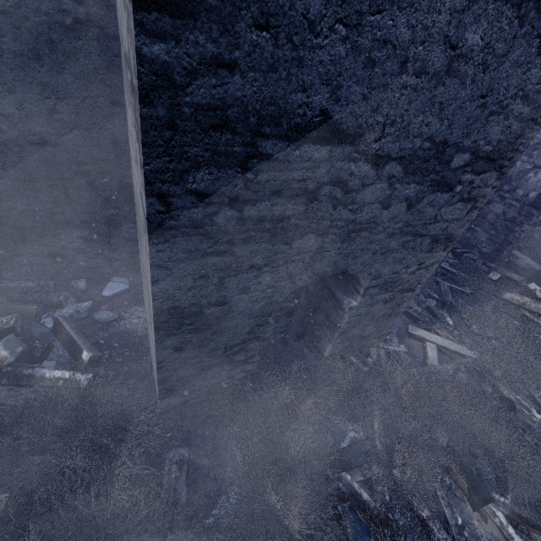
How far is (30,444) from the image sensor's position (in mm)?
2447

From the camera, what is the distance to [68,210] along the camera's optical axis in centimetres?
361

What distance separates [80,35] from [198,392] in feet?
12.7

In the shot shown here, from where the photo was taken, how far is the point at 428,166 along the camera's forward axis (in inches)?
87.6

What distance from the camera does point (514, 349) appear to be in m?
5.16

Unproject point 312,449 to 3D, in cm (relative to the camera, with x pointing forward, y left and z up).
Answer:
(288, -45, -190)

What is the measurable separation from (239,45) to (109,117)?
2.74m

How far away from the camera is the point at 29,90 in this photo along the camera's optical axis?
2771 millimetres

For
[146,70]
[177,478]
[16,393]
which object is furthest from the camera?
[16,393]

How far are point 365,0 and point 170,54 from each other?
966 mm

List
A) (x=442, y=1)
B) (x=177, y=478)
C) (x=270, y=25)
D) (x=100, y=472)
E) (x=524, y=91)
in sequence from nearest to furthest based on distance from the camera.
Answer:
(x=270, y=25), (x=442, y=1), (x=524, y=91), (x=100, y=472), (x=177, y=478)

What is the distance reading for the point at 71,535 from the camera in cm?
206

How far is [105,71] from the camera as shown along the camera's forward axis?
290 centimetres

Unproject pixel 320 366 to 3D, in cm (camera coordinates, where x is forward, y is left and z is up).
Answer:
(382, -71, -136)

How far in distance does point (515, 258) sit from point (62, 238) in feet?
32.5

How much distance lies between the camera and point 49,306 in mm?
3760

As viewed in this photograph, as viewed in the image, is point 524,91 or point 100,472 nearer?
point 524,91

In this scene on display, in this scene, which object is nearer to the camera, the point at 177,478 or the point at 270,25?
the point at 270,25

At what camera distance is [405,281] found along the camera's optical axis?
343 centimetres

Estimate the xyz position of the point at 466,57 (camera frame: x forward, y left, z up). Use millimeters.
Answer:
(1712, -1238, 1345)

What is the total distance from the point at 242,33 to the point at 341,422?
3.91m

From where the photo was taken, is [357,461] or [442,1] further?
[357,461]

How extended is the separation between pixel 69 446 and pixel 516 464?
502 cm
